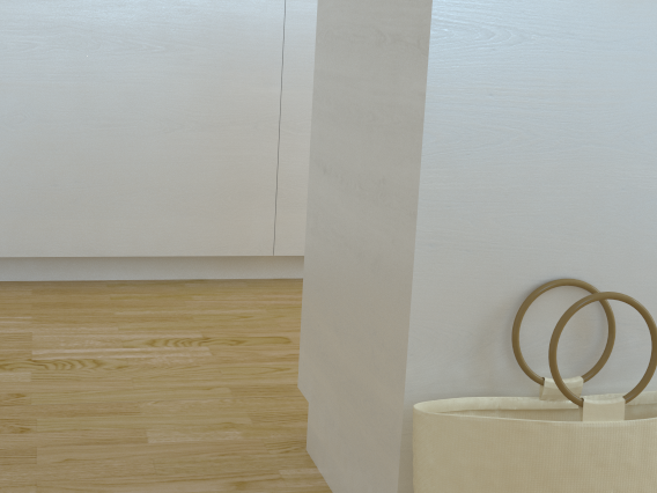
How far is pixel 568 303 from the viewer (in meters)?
1.59

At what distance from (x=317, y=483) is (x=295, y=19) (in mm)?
1701

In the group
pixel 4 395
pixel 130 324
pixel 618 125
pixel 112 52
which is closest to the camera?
pixel 618 125

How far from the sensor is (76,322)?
282cm

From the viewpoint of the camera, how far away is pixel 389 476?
1.61 m

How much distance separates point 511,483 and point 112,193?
1.98 meters

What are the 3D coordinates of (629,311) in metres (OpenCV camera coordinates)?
(0.46, 0.10, 1.62)

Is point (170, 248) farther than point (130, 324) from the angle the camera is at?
Yes

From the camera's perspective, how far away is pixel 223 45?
10.3 ft

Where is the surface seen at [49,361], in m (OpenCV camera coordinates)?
(-0.69, 0.29, 2.49)

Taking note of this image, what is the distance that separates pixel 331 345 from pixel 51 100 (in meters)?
1.54

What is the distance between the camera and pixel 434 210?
1.49 m

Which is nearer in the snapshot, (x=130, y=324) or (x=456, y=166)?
(x=456, y=166)

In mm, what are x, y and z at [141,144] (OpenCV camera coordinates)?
(-580, -318, 3138)

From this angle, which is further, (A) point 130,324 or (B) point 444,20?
(A) point 130,324

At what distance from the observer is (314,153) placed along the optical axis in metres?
2.02

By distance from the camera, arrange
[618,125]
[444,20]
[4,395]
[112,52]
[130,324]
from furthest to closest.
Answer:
[112,52] > [130,324] > [4,395] > [618,125] > [444,20]

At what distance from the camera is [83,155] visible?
3096mm

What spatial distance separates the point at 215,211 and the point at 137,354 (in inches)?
30.7

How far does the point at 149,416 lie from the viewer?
2.20m

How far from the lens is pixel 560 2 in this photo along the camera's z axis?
58.2 inches

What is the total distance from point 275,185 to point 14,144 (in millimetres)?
831

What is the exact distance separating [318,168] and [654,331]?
739 millimetres
